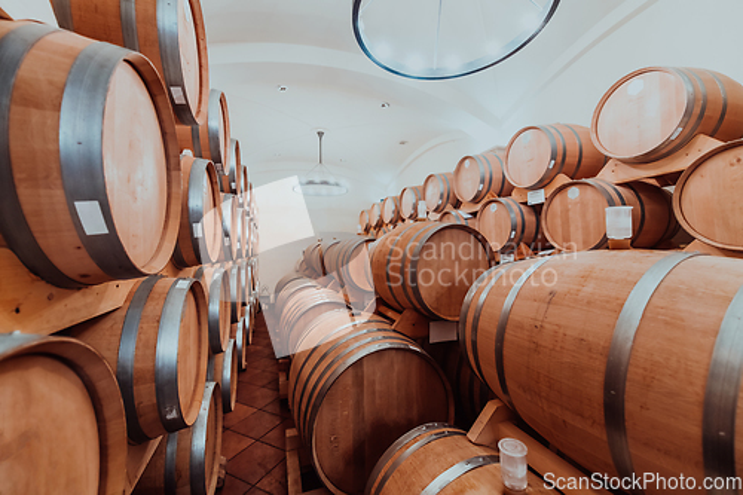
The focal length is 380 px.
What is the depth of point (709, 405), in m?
1.235
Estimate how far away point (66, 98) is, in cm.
110.7
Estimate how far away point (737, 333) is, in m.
1.237
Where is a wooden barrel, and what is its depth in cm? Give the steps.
Location: (155, 353)
Opposite edges: (153, 277), (156, 437)
Span in the image = sqrt((156 - 153)^2 + (437 - 277)^2) = 160 px
Actual span ≈ 66.0 cm
Depth = focal length * actual span / span in the image = 380 * 66.0 / 160 = 156.8 cm
